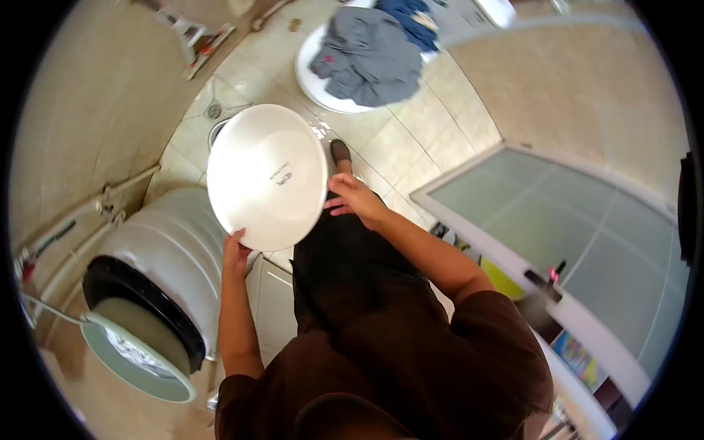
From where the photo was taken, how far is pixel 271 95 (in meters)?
0.966

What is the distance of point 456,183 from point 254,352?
1183 mm

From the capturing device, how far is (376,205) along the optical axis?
402 millimetres

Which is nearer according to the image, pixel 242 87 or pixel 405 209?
pixel 242 87

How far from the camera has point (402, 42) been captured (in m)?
0.522

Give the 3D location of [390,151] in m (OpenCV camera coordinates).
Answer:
(0.215, -0.316, 1.232)

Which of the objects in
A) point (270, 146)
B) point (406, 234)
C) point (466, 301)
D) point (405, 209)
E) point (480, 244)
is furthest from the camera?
point (405, 209)

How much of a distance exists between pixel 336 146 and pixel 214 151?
71.8 cm

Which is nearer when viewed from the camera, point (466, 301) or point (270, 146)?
point (466, 301)

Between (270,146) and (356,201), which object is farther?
(270,146)

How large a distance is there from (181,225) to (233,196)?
0.464m

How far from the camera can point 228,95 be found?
0.902 metres

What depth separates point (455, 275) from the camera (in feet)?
1.101

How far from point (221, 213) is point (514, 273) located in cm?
93.2

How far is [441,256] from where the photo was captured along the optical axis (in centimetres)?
35.1

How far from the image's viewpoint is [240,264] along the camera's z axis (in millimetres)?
478

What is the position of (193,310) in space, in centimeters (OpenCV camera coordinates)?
(-46.6, 29.8, 48.4)

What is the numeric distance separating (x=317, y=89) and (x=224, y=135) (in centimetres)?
34.5

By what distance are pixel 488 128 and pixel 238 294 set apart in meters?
1.664

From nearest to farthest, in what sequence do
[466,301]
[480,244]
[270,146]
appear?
[466,301], [270,146], [480,244]

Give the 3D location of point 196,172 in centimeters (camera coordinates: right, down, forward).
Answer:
(-82.3, -18.8, 97.1)

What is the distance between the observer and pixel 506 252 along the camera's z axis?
64.8 cm

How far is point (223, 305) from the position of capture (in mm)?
406
